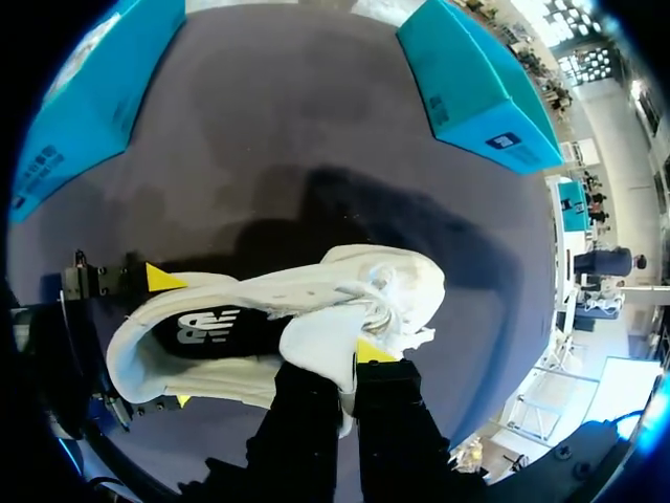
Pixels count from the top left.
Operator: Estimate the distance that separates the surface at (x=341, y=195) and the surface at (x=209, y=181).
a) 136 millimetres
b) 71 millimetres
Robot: a
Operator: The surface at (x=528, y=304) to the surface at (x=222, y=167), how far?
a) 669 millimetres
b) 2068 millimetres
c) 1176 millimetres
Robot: a
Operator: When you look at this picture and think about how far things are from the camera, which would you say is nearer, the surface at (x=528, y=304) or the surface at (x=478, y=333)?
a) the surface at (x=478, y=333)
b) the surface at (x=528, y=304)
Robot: a
